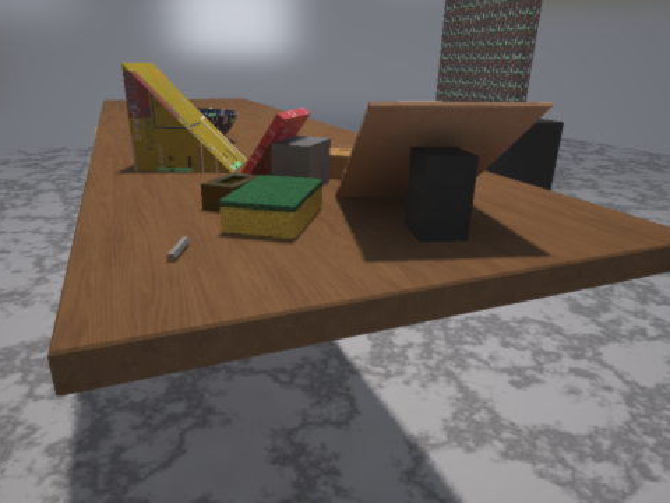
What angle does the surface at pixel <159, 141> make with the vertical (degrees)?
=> 0
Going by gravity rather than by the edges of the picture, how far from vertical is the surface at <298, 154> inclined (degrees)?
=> 0
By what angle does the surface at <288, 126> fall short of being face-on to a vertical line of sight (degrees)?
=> 56
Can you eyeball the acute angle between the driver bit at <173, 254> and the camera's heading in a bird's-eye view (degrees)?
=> 0
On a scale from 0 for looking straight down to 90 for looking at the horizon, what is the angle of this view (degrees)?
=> 69
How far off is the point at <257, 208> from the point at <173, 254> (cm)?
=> 8.7
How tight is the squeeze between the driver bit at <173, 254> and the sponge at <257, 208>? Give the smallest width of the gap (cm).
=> 3.7
